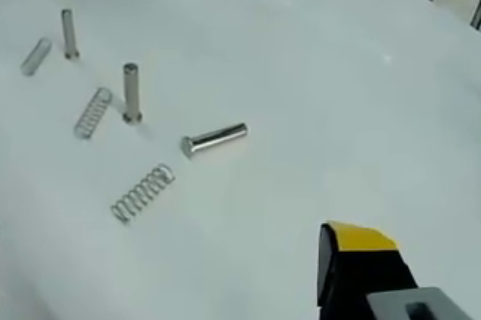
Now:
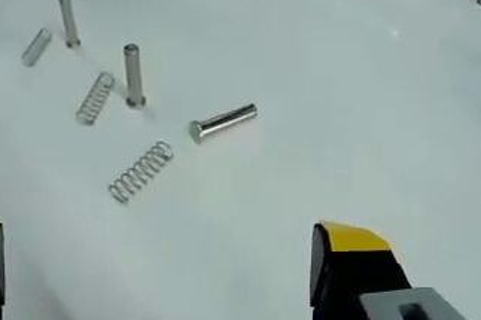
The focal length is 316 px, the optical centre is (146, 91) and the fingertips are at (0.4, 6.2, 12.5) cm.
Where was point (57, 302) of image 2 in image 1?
[50, 315]
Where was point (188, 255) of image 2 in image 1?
[181, 272]
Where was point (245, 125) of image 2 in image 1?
[236, 142]
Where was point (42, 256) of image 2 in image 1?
[36, 268]
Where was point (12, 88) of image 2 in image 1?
[11, 98]
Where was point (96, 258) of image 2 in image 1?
[91, 272]
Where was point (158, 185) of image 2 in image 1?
[157, 205]
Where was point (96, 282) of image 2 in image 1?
[90, 295]
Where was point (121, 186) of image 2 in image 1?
[122, 207]
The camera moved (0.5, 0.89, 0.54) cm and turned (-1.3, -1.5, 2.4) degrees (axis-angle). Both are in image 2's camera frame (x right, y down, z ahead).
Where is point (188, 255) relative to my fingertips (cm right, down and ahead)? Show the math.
Same point in image 1: (181, 272)
Lens distortion: too large to triangulate
Depth by eye ≈ 17.2 cm
Right of the camera ≈ 2.5 cm
Down from the camera ≈ 9.9 cm
Offset = (right, down, depth) − fingertips = (2.5, 9.9, 17.2) − (0.4, 6.2, 12.5) = (2.1, 3.7, 4.7) cm
Between the fingers? no
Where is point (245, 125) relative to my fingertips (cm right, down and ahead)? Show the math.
Same point in image 1: (236, 142)
Lens distortion: small
With the camera's turn undone = (236, 142) rotated by (1.3, 1.5, -2.4) degrees = (247, 131)
Parallax in y = 131 − 125 = 6 px, too small to triangulate
Depth by eye ≈ 24.9 cm
Right of the camera ≈ 8.1 cm
Down from the camera ≈ 2.8 cm
Offset = (right, down, depth) − fingertips = (8.1, 2.8, 24.9) − (0.4, 6.2, 12.5) = (7.7, -3.4, 12.4) cm
Between the fingers? no
